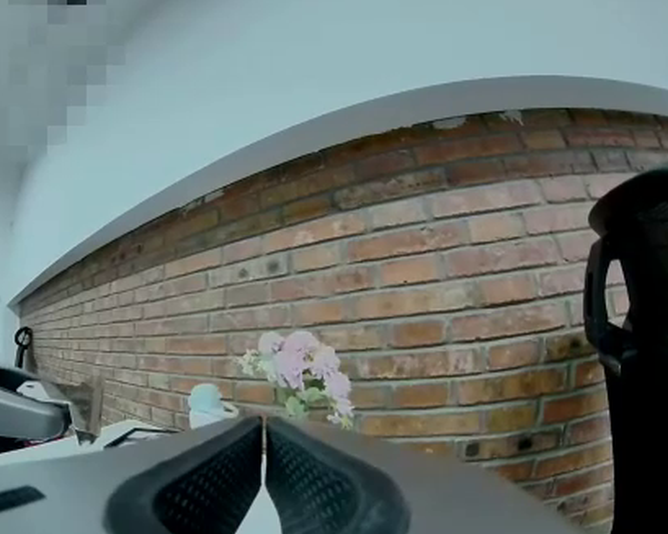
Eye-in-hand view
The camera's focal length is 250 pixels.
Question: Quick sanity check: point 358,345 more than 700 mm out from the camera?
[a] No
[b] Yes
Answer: a

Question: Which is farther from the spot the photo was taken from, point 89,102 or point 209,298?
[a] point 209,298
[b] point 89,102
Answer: b

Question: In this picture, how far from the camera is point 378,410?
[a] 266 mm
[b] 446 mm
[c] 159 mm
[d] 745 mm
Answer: b

